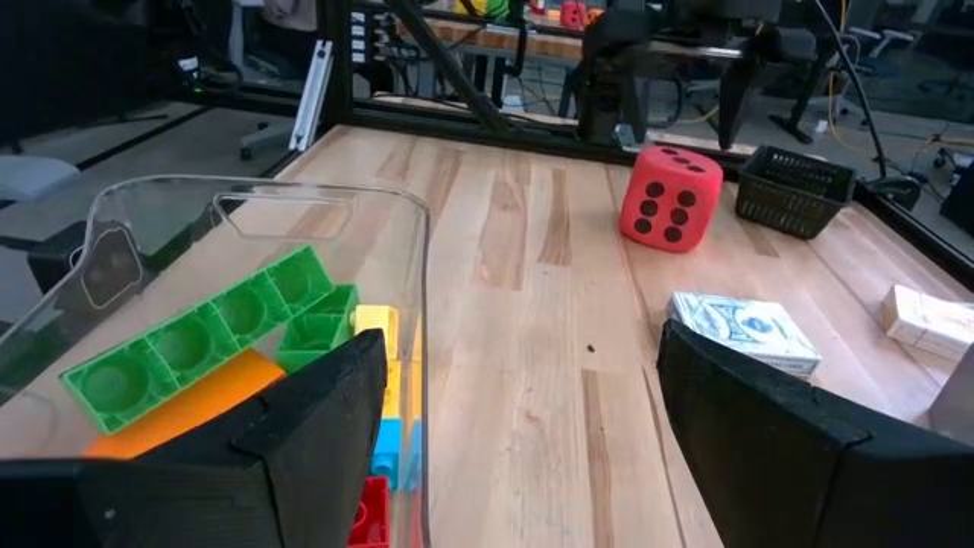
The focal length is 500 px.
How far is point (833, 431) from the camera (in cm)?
6.2
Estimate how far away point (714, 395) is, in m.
0.084
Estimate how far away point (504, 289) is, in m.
0.408
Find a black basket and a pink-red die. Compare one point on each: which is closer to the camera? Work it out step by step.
Black basket: pixel (802, 175), depth: about 63.0 cm
Pink-red die: pixel (677, 177), depth: about 44.5 cm
Depths: 44.5 < 63.0
Closer: pink-red die
